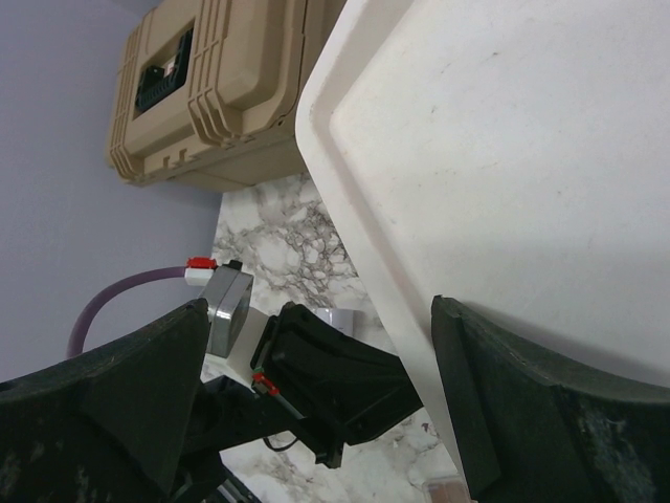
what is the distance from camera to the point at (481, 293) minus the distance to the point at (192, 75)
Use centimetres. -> Around -27.8 centimeters
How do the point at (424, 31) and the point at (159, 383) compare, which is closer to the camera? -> The point at (159, 383)
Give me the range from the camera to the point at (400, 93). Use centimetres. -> Around 17.8 centimeters
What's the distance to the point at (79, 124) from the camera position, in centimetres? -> Around 66.7 centimeters
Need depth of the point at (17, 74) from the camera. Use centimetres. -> Around 60.7 centimeters
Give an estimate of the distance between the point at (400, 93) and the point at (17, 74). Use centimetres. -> Around 69.4 centimeters
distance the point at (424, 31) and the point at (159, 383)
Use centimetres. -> Around 16.6 centimeters
